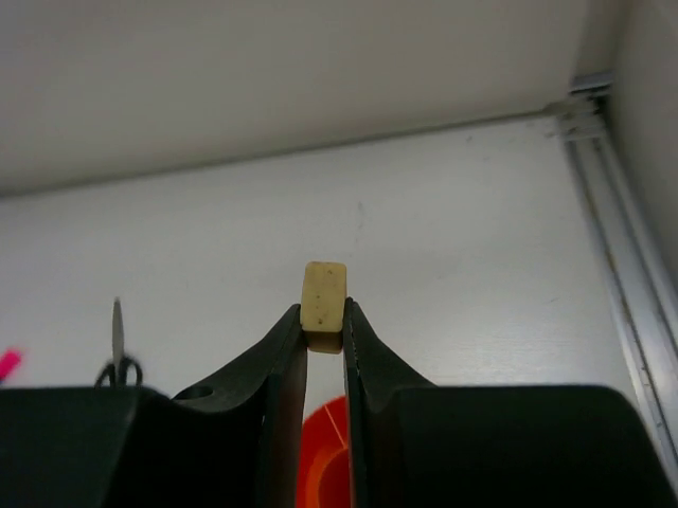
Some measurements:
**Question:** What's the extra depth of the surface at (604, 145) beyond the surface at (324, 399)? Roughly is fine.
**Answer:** 9 cm

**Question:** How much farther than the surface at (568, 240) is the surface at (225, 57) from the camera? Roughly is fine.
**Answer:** 8 cm

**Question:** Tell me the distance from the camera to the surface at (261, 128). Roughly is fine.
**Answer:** 64 cm

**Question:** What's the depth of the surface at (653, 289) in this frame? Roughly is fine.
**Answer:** 43 cm

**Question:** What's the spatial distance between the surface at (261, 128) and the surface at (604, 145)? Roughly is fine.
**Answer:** 47 cm

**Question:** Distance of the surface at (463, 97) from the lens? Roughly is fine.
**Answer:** 57 cm

